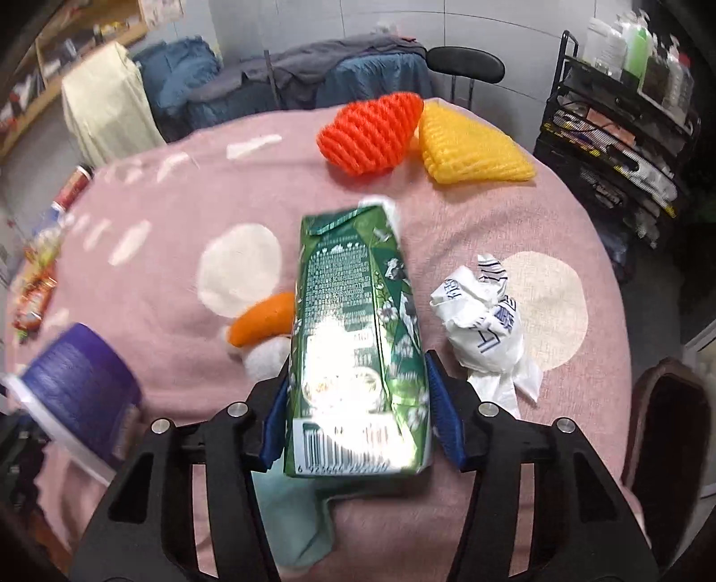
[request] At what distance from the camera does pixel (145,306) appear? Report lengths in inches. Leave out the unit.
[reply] 6.6
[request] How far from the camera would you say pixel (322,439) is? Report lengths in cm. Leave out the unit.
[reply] 8.2
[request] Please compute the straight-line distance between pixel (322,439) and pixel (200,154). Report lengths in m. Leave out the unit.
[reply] 0.395
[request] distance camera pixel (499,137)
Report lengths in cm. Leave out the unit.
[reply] 17.8
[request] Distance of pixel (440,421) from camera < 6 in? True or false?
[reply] True.
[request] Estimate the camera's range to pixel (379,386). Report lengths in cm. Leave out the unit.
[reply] 9.2
